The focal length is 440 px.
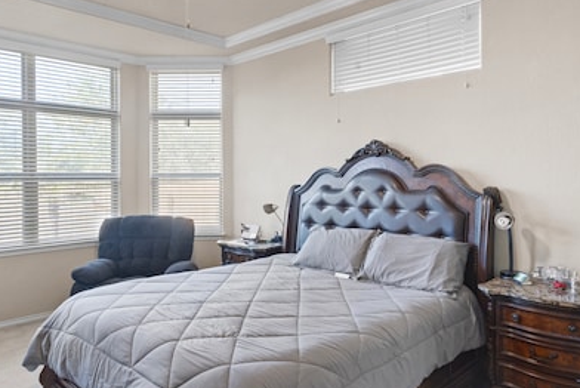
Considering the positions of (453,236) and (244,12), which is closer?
(453,236)

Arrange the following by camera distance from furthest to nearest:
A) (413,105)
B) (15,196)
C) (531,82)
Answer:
(15,196), (413,105), (531,82)

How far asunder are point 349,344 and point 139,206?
397cm

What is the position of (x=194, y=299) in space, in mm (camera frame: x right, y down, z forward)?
(-552, 616, 2621)

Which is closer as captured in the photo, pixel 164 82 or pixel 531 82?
pixel 531 82

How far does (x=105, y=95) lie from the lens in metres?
5.14

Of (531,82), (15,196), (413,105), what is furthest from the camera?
(15,196)

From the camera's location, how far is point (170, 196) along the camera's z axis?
212 inches

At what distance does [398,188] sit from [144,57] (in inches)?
138

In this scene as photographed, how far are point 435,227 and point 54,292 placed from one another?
4.01 metres

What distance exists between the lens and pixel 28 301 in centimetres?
468

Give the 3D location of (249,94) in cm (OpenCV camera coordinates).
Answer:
(-46, -117, 510)

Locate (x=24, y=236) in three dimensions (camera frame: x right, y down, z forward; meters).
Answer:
(-2.71, 0.43, 4.66)

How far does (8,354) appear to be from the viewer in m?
3.81

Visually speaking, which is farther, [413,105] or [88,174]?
[88,174]

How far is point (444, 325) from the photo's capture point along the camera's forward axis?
2582 millimetres

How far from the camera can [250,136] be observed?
16.8 ft

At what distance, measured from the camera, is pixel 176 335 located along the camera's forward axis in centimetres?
207

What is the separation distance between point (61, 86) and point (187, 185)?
5.60 ft

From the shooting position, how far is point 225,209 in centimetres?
533

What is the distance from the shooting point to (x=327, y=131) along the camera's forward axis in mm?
4276

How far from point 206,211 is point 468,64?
11.1 feet

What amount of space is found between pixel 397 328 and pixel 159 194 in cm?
383
